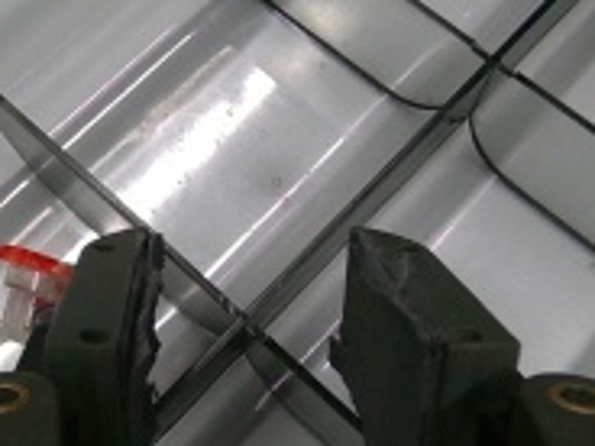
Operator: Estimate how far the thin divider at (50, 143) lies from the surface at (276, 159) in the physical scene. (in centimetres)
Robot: 4.5
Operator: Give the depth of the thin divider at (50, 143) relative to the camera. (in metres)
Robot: 0.108
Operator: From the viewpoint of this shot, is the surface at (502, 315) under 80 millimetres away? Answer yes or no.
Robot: No
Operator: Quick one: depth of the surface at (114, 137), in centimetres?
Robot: 13.5
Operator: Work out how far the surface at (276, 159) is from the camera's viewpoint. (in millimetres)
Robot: 136
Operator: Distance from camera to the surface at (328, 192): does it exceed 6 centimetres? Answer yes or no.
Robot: Yes
